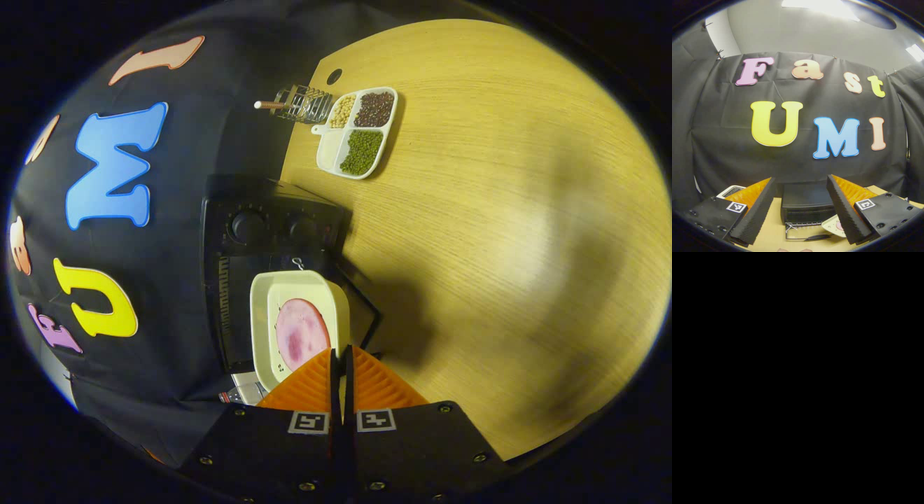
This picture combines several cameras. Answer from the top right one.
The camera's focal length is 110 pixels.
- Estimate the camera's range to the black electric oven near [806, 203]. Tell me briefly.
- 0.368m from the camera.
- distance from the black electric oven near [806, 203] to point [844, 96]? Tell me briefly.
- Approximately 0.847m.
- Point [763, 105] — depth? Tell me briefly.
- Looks like 0.740m.
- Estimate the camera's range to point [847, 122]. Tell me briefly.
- Estimated at 0.780m.
